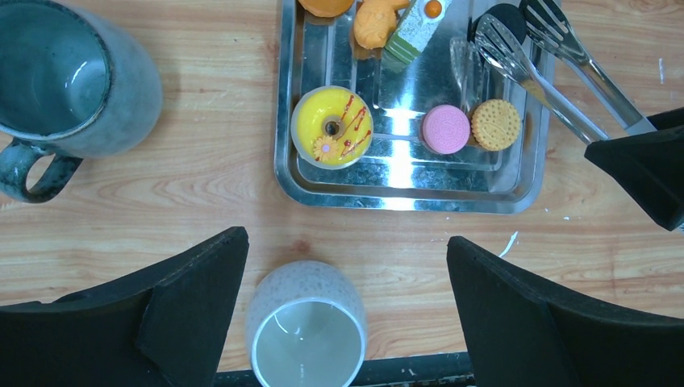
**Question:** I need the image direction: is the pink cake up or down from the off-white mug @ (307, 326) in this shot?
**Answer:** Up

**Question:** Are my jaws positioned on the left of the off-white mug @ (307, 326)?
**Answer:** No

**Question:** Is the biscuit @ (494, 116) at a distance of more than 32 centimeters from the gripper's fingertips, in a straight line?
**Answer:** No

